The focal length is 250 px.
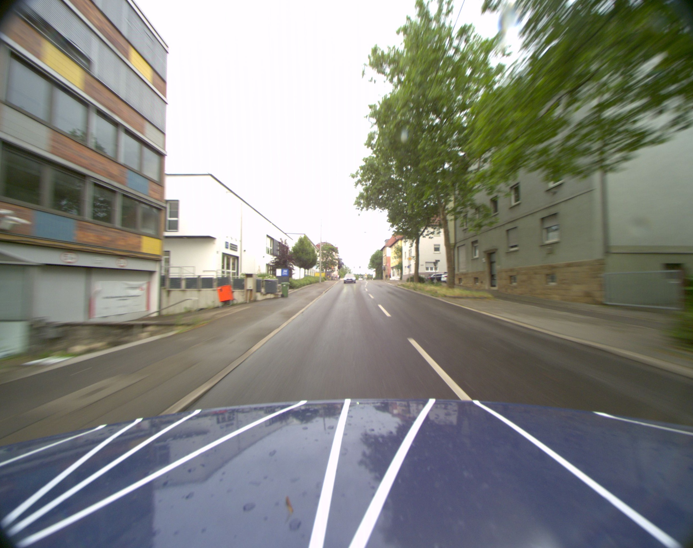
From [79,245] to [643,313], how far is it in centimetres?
2357

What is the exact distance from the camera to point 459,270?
2658cm

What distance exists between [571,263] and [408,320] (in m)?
10.7

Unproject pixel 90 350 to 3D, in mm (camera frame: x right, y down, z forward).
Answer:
(-7696, 2309, 7571)

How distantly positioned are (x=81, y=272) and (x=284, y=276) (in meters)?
12.3

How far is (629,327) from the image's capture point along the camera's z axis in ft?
24.1

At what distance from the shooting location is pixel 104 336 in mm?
7606

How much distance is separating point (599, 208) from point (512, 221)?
20.1 ft

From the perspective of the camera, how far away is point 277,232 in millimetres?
39910

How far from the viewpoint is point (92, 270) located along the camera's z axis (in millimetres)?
12365

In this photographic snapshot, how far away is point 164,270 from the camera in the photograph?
1709cm

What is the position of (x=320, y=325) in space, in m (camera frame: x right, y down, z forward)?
(-0.84, 1.67, 8.08)

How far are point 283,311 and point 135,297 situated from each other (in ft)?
32.2

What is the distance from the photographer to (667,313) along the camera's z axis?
9.58 metres

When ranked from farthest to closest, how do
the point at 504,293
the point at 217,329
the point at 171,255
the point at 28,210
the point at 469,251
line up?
the point at 469,251 > the point at 171,255 > the point at 504,293 > the point at 28,210 > the point at 217,329

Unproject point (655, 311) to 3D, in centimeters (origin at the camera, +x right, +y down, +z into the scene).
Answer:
(1263, 155, 1011)

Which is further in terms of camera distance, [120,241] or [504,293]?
[504,293]

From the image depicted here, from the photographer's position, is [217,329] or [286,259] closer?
[217,329]

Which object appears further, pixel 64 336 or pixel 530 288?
pixel 530 288

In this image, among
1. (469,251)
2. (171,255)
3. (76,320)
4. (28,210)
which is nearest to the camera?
(28,210)

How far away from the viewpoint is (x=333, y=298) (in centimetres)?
1632

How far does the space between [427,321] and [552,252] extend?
1105 cm

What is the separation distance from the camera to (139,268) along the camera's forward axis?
1402cm
